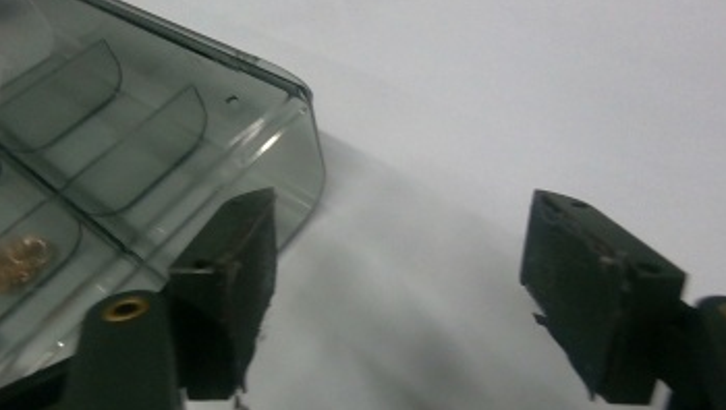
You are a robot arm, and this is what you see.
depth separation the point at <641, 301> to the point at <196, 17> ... 17.4 centimeters
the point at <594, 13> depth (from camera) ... 21.5 centimeters
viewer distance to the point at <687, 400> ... 6.2 centimeters
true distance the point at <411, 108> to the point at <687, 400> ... 14.4 centimeters
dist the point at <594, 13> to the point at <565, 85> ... 5.6 centimeters
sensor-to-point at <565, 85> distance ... 18.8 centimeters
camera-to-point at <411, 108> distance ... 18.7 centimeters
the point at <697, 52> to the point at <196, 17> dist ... 24.1 centimeters
